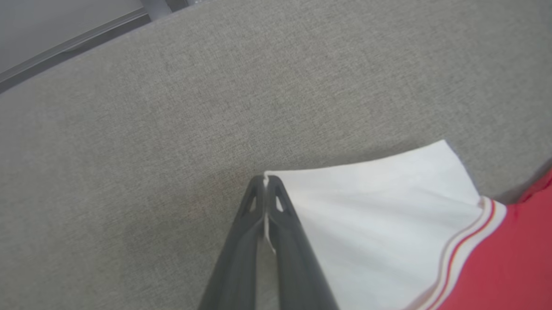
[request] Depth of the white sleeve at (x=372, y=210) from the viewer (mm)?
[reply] 135
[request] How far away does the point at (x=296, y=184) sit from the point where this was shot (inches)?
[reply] 5.3
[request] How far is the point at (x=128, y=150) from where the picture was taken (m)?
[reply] 0.122
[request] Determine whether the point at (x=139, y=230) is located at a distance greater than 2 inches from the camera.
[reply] Yes.
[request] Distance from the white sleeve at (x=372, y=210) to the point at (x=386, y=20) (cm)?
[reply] 13.8
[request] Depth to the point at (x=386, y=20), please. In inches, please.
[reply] 6.6
